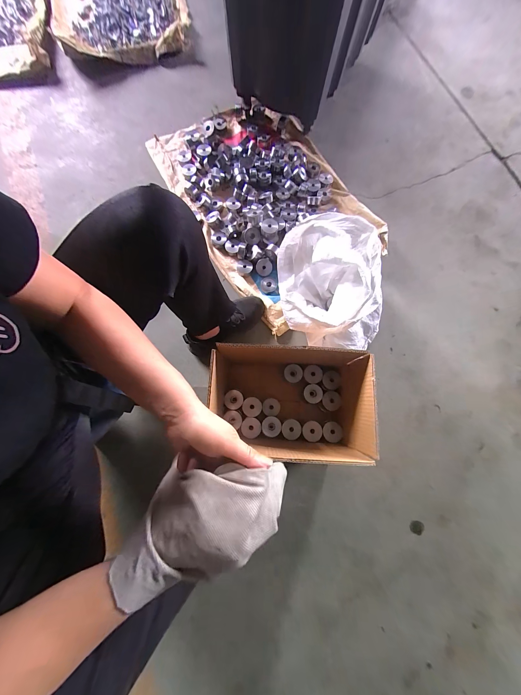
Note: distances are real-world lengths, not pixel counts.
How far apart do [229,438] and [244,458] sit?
0.082ft

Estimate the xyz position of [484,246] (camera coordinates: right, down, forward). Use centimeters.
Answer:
(72.6, -32.7, 76.7)

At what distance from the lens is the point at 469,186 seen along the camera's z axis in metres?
0.795

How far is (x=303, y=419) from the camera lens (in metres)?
0.632

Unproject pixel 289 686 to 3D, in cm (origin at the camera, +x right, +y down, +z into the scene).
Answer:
(6.7, 77.5, 54.0)

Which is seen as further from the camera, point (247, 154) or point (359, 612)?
point (247, 154)

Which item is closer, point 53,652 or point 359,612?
point 53,652

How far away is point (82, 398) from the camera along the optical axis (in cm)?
36.5

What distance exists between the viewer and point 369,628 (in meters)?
0.566

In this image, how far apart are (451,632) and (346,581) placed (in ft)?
0.874

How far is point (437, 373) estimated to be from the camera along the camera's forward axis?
2.264 ft

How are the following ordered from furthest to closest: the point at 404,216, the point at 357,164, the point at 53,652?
the point at 357,164, the point at 404,216, the point at 53,652

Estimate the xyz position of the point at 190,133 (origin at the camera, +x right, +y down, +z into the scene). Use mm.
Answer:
(-251, -764, 844)

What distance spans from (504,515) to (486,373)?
38.5cm

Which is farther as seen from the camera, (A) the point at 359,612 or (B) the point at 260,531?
(A) the point at 359,612

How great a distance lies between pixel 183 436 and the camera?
0.821 feet

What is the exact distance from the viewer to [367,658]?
0.565 m

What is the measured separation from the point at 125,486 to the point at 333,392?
2.001 ft

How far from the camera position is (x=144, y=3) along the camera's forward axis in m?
0.892

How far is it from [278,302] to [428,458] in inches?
22.96

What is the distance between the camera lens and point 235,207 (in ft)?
2.552

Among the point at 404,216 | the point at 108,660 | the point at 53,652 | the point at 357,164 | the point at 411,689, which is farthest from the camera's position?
the point at 357,164
